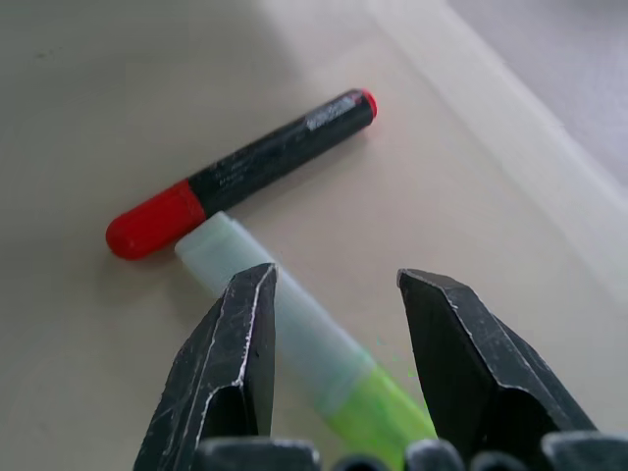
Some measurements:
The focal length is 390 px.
Along the camera's viewing axis, the red marker seen at (245, 172) is 14cm out.
Along the camera's viewing axis, point (319, 291) is 14cm out.
Along the camera's viewing axis, the highlighter seen at (305, 357) is 12cm out.
